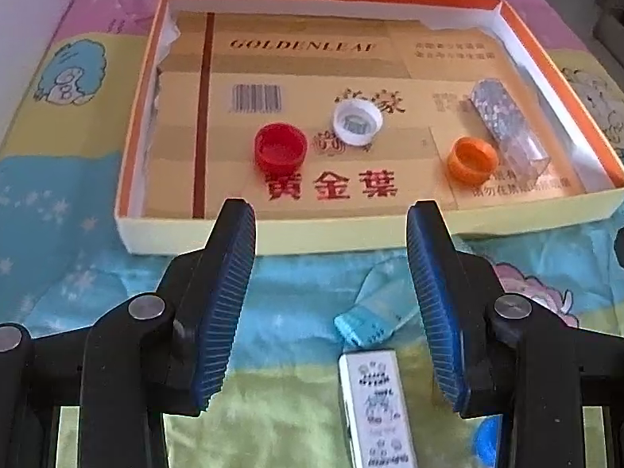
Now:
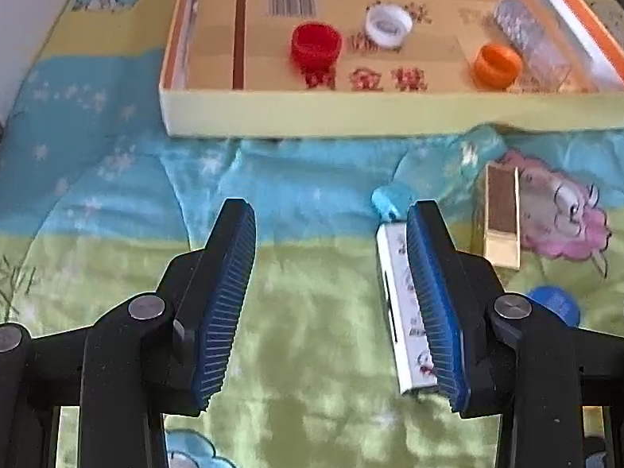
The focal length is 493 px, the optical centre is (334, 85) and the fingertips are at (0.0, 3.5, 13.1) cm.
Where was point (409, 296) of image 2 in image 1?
[368, 427]
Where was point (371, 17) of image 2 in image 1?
[340, 112]
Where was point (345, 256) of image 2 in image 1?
[307, 384]
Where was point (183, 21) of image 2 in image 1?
[142, 121]
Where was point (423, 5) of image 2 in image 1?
[396, 91]
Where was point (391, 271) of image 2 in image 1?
[352, 402]
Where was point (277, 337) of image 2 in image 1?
[240, 464]
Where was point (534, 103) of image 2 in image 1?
[507, 213]
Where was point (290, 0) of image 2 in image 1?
[255, 92]
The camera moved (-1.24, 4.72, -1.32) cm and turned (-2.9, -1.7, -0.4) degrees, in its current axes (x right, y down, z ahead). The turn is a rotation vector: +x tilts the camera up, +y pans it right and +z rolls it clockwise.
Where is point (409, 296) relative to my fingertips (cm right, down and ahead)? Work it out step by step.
In image 1: (368, 427)
Lens distortion: too large to triangulate
Depth by eye ≈ 19.0 cm
Right of the camera ≈ 3.1 cm
Down from the camera ≈ 8.8 cm
Offset = (right, down, depth) - fingertips = (3.1, 8.8, 19.0) - (0.0, 3.5, 13.1) = (3.1, 5.3, 5.9) cm
Would the fingertips close on that exact spot? no
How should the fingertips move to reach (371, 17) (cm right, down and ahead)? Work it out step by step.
In image 1: (340, 112)
Lens distortion: small
With the camera's turn undone = (340, 112) rotated by (2.9, 1.7, 0.4) degrees = (355, 87)
Shift in y = 87 - 17 = 70 px
Pixels from centre = 87 - 85 = 2 px
Depth = (focal length × move down - pixels from centre × move ahead) / shift = (493 × 4.72 - 2 × (-1.32)) / 70 = (2326.96 - (-2.64)) / 70 = 2329.6 / 70 = 33.3 cm
Right of the camera = (x - centre x) × depth / focal length = (371 - 334) × 33.3 / 493 = 2.5 cm
Down from the camera = (y - centre y) × depth / focal length = (17 - 85) × 33.3 / 493 = -4.6 cm
Offset = (right, down, depth) - fingertips = (2.5, -4.6, 33.3) - (0.0, 3.5, 13.1) = (2.5, -8.1, 20.2) cm
Would the fingertips close on that exact spot? no
